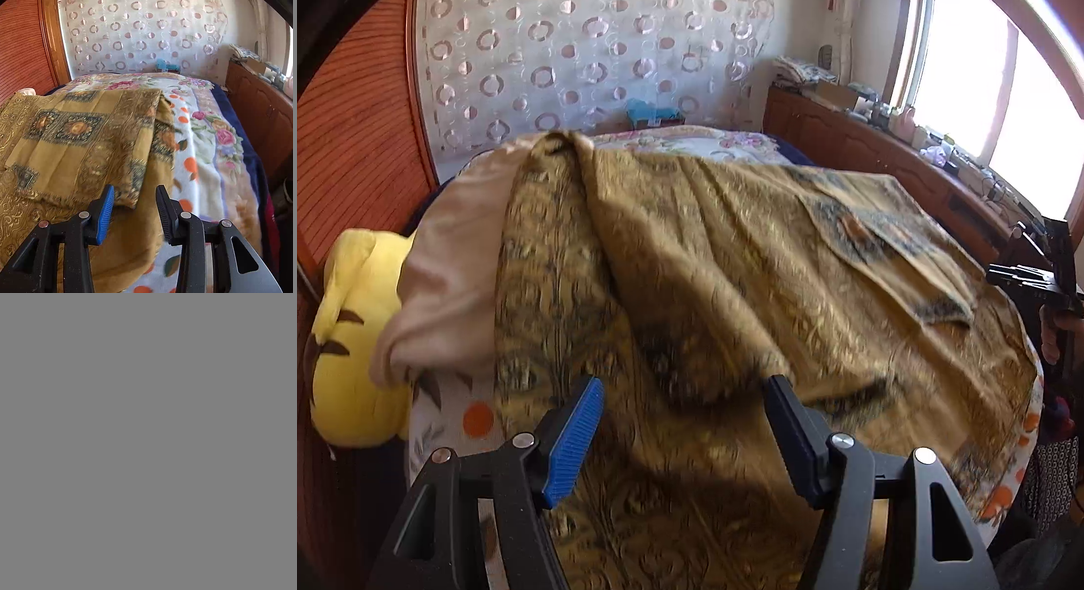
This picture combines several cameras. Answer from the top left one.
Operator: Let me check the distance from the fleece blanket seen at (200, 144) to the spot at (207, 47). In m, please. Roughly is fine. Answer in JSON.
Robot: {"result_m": 1.58}
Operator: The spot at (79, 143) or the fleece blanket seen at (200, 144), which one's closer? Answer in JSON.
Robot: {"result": "spot at (79, 143)"}
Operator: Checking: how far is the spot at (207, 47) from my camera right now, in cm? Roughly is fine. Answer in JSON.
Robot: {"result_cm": 133}
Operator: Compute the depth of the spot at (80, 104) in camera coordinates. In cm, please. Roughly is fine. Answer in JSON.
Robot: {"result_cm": 27}
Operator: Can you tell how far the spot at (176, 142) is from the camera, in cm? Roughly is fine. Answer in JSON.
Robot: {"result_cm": 21}
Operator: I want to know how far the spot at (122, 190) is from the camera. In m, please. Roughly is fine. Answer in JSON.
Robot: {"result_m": 0.14}
